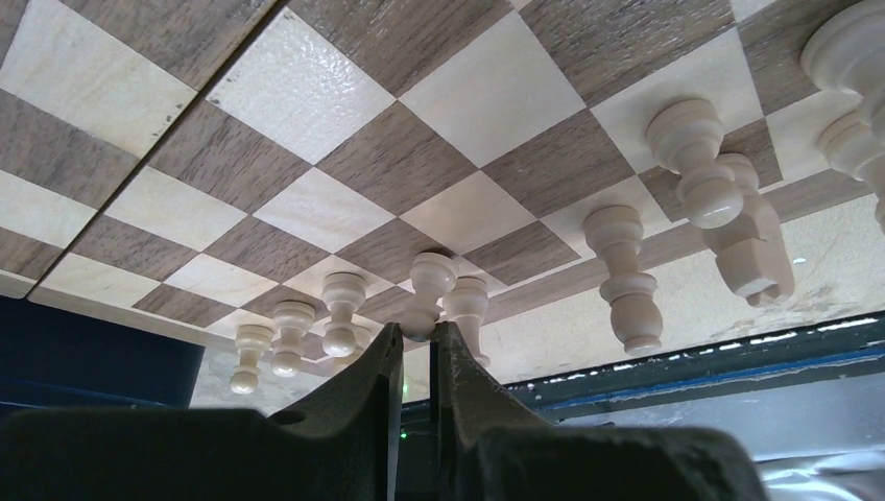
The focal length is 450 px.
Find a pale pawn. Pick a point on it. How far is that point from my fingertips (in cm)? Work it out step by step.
Where the fingertips would meet: pixel (425, 331), depth ≈ 14.8 cm
Pale pawn: pixel (613, 224), depth ≈ 13.0 cm
Ahead = object depth − fingertip depth = 13.0 − 14.8 = -1.8 cm
Right of the fingertips ≈ 5.5 cm
Down from the fingertips ≈ -3.4 cm
Distance = √(ahead² + right² + down²) = √((-1.8)² + 5.5² + (-3.4)²) = 6.7 cm
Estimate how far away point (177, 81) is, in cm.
9.2
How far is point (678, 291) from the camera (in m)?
0.235
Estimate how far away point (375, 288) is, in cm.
17.1
